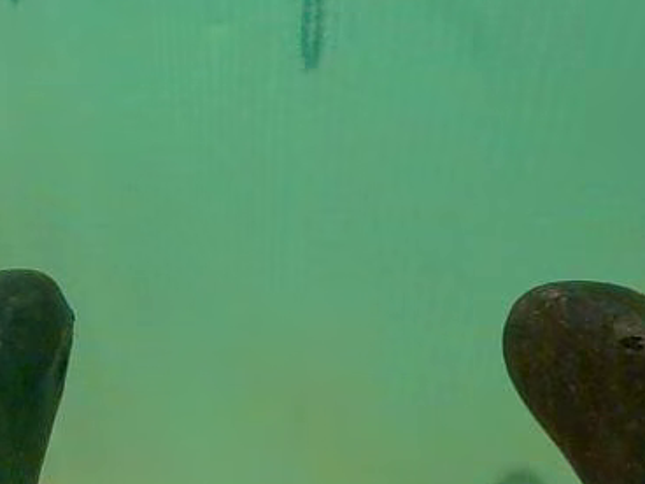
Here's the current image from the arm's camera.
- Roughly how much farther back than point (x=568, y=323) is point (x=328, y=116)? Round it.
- 6 cm
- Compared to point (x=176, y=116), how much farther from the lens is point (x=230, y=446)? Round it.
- 5 cm
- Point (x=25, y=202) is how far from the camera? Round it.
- 24 cm
